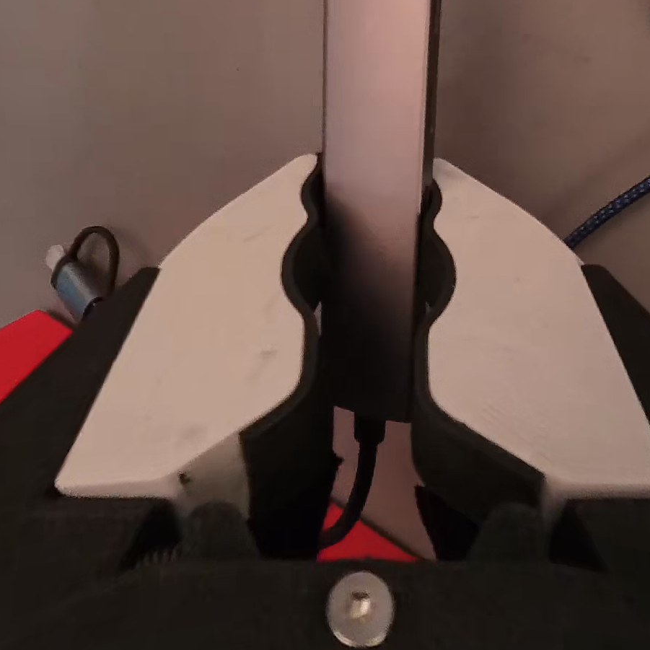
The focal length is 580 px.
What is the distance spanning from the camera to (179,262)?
0.319 ft

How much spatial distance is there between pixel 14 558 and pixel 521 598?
0.049 metres

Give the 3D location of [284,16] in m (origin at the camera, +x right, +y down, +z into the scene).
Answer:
(-0.012, -0.087, 0.150)

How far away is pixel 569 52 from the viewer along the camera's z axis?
128 mm

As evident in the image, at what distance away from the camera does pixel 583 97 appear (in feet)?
0.434

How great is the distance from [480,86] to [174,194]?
0.111m

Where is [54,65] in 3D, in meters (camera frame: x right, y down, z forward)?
(-0.090, -0.089, 0.188)

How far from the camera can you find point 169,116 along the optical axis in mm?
183

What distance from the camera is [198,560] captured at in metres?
0.064

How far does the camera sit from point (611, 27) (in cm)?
12.1

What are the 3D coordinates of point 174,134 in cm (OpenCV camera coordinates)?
(-4.9, -6.4, 18.6)

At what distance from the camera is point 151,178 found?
20.0 centimetres

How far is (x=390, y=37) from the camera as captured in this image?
0.306 feet

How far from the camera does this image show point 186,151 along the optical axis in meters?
0.188
